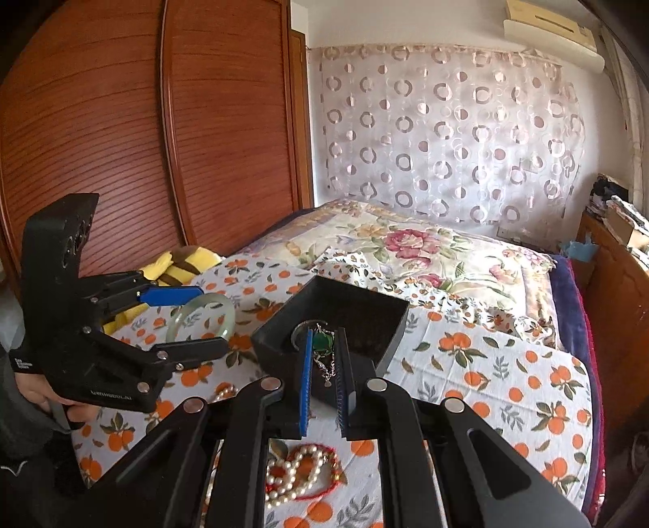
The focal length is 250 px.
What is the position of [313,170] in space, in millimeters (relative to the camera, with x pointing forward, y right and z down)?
(2300, -93, -1015)

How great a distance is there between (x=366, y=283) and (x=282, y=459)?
62.0 centimetres

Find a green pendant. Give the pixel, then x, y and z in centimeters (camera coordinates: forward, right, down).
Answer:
(323, 343), at (11.8, 0.0, 3.4)

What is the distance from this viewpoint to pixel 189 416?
0.060 meters

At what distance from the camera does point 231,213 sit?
1.049 m

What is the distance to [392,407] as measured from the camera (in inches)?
2.63

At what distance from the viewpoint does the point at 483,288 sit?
2.552 feet

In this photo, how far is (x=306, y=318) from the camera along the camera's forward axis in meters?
0.316

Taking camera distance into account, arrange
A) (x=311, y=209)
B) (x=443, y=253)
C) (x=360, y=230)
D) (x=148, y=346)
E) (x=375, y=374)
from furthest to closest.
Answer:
(x=311, y=209)
(x=360, y=230)
(x=443, y=253)
(x=148, y=346)
(x=375, y=374)

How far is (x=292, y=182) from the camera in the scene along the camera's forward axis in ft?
4.412

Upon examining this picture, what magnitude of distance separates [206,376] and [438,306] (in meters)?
0.685

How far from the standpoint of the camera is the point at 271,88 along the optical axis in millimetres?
977

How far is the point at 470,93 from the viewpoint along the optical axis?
4.037 ft

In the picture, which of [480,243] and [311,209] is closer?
[480,243]

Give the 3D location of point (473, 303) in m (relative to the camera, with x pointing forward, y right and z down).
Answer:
(0.713, 0.497, 0.097)

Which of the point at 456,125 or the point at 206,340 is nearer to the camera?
the point at 206,340

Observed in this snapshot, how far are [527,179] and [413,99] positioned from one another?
1.068m

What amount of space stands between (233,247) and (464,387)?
3.560 feet
